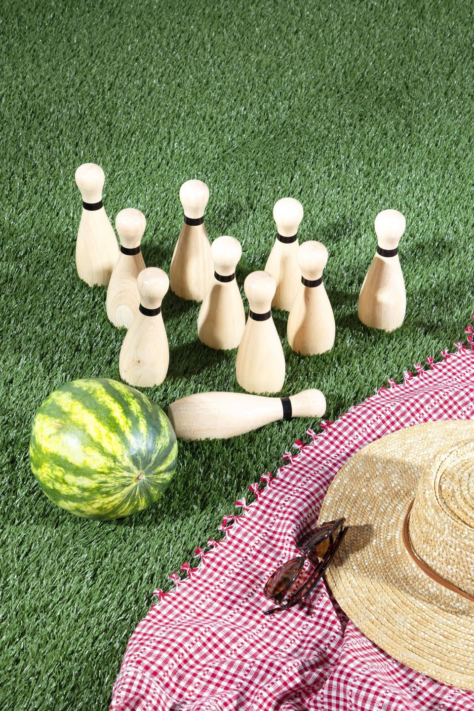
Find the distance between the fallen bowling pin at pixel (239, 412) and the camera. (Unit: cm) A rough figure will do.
163

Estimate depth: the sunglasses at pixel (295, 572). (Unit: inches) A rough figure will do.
56

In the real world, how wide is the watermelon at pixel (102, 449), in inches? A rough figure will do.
7

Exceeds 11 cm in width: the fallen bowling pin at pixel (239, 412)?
no

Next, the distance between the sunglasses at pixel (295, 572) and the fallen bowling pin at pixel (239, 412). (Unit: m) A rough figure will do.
0.27

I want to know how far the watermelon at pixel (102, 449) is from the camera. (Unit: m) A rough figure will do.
1.45

